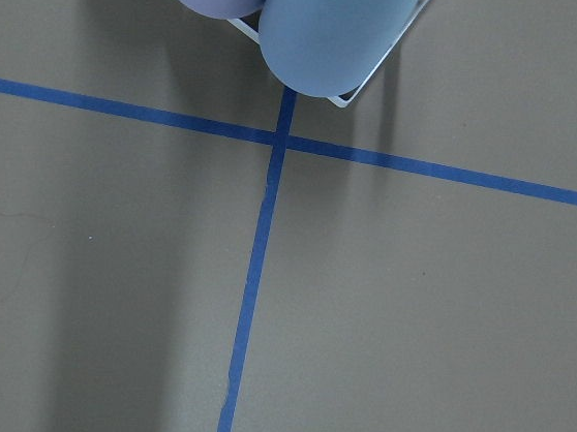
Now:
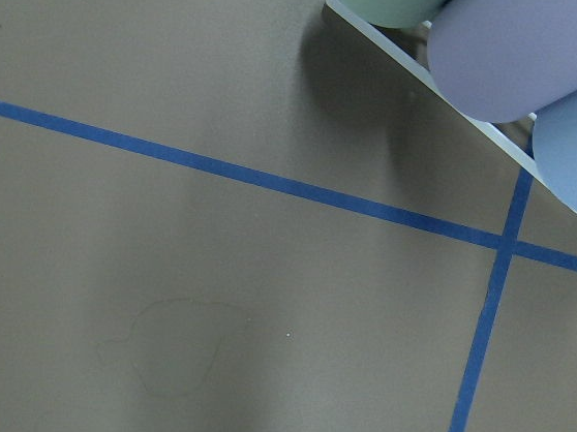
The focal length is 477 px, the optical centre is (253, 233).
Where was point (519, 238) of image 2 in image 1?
[291, 133]
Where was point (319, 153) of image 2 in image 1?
[105, 69]
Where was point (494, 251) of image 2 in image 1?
[270, 147]
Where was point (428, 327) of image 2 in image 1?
[217, 219]
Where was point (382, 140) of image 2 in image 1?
[162, 53]
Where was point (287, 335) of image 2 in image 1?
[91, 237]
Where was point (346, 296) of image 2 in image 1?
[142, 197]
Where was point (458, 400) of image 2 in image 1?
[248, 281]
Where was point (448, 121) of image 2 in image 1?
[220, 32]
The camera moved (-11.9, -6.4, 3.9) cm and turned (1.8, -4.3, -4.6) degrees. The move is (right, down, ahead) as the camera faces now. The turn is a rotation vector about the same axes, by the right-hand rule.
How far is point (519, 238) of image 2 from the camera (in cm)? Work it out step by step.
Same point in image 1: (291, 133)
Lens distortion: small
Without the rotation = (291, 133) rotated by (-1.8, 4.3, 4.6) degrees = (334, 152)
Disparity in x = 334 − 519 = -185 px
Pixels from centre = 334 − 253 = 81 px
Depth = (focal length × move right − pixels from centre × move ahead) / disparity = (477 × (-11.9) − 81 × 3.9) / (-185) = (-5676.3 − 315.9) / (-185) = -5992.2 / (-185) = 32.4 cm
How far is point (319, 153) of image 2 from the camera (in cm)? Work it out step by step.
Same point in image 1: (105, 69)
Lens distortion: small
Without the rotation = (105, 69) rotated by (-1.8, 4.3, 4.6) degrees = (157, 79)
Disparity in x = 157 − 319 = -162 px
Pixels from centre = 157 − 253 = -96 px
Depth = (focal length × move right − pixels from centre × move ahead) / disparity = (477 × (-11.9) − (-96) × 3.9) / (-162) = (-5676.3 − (-374.4)) / (-162) = -5301.9 / (-162) = 32.7 cm
